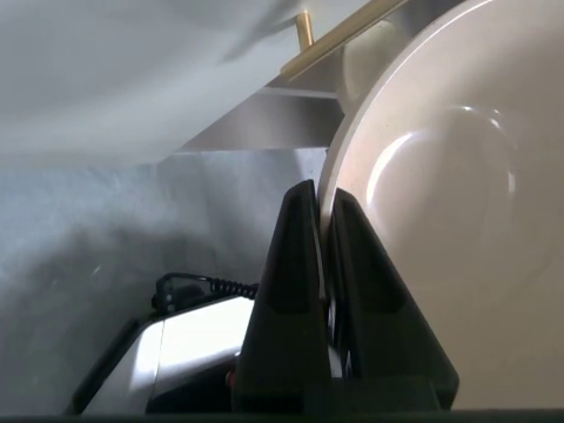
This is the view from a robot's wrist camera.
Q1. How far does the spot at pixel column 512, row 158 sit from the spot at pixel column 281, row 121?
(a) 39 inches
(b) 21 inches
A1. b

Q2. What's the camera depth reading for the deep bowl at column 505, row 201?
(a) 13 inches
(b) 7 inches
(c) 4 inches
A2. b

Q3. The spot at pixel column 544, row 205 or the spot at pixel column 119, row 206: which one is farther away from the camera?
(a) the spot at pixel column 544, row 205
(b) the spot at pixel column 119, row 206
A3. b

